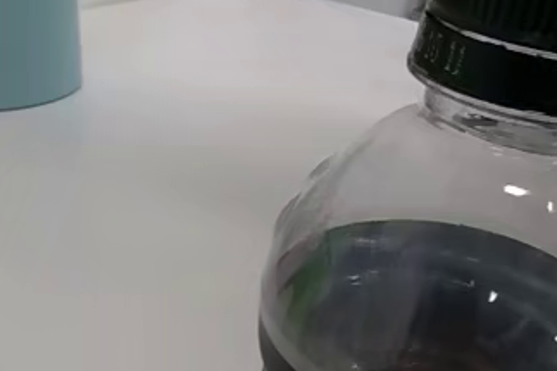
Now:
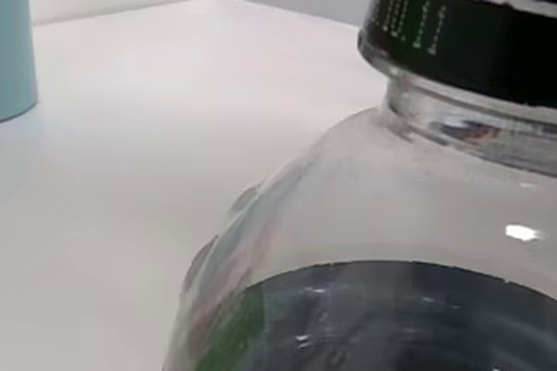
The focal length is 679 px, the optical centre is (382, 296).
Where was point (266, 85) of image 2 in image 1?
[295, 69]
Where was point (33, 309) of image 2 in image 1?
[95, 268]
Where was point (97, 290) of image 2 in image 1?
[150, 253]
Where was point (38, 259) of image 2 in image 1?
[96, 225]
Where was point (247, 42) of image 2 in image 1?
[276, 27]
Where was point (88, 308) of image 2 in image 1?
[143, 268]
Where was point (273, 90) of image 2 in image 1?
[302, 74]
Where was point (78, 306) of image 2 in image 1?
[134, 266]
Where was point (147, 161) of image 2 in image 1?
[188, 139]
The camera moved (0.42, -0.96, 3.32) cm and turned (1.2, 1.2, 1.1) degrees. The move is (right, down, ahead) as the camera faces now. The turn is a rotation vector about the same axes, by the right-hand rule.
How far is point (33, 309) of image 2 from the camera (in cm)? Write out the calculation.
In image 1: (95, 268)
Lens distortion: small
With the camera's turn undone = (95, 268) rotated by (-1.2, -1.2, -1.1) degrees = (78, 288)
Shift in x = 78 − 33 = 45 px
Pixels from centre = 78 − 382 = -304 px
Depth = (focal length × move right − pixels from centre × move ahead) / shift = (679 × 0.42 − (-304) × 3.32) / 45 = (285.18 − (-1009.28)) / 45 = 1294.46 / 45 = 28.8 cm
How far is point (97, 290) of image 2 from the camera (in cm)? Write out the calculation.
In image 1: (150, 253)
Lens distortion: small
With the camera's turn undone = (150, 253) rotated by (-1.2, -1.2, -1.1) degrees = (134, 272)
Shift in x = 134 − 97 = 37 px
Pixels from centre = 134 − 382 = -248 px
Depth = (focal length × move right − pixels from centre × move ahead) / shift = (679 × 0.42 − (-248) × 3.32) / 37 = (285.18 − (-823.36)) / 37 = 1108.54 / 37 = 30.0 cm
